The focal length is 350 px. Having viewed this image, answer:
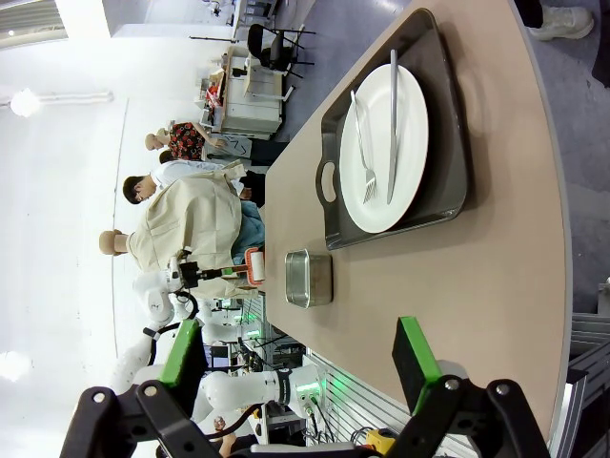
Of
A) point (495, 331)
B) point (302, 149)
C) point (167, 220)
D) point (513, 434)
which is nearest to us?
point (513, 434)

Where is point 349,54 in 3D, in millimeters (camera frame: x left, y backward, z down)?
(-333, -2383, -1372)

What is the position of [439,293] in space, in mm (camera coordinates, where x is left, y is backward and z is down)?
(-166, -403, 72)

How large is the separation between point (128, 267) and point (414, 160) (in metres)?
4.011

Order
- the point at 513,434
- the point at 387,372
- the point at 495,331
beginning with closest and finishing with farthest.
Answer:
the point at 513,434 → the point at 495,331 → the point at 387,372

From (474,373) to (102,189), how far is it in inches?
168.52

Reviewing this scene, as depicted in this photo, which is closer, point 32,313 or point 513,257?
point 513,257

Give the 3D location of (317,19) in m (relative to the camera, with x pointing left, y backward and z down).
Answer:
(-0.123, -3.033, -2.176)

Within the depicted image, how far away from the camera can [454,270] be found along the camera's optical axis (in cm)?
38.1

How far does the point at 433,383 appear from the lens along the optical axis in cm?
9.4

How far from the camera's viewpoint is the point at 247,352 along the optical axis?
2.402 m

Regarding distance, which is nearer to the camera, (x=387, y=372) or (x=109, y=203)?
(x=387, y=372)

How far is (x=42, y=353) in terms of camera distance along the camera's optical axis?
3246 millimetres

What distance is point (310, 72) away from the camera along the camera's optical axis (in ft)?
10.537

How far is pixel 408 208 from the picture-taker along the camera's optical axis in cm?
43.0

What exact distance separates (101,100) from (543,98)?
4663 millimetres

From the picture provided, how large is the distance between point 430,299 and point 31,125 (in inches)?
191.91

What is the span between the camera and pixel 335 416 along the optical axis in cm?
102.1

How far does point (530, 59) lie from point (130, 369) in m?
1.169

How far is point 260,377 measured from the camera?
3.623ft

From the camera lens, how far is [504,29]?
28.2 centimetres

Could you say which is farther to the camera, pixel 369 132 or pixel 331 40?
pixel 331 40

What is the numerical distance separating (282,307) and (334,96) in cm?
66.3
